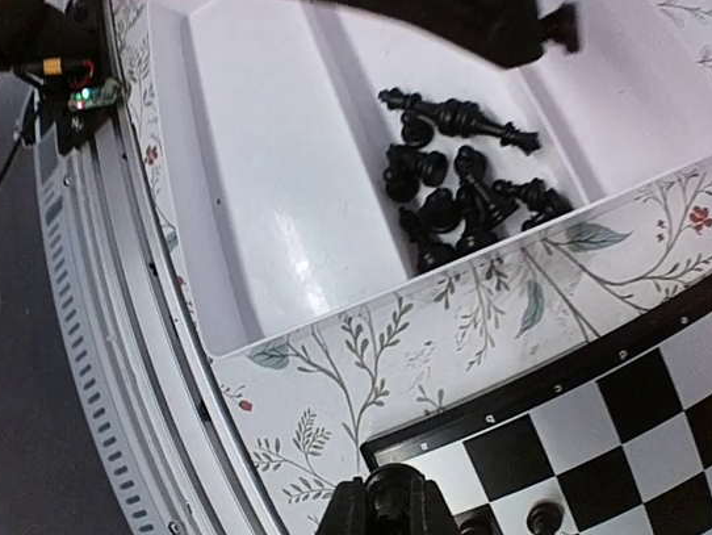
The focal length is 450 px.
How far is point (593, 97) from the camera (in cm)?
19.7
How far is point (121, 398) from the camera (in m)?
0.258
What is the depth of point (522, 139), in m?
0.191
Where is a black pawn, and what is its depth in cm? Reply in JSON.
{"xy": [439, 212], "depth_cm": 20.0}
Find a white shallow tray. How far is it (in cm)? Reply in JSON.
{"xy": [279, 130], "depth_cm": 24.4}
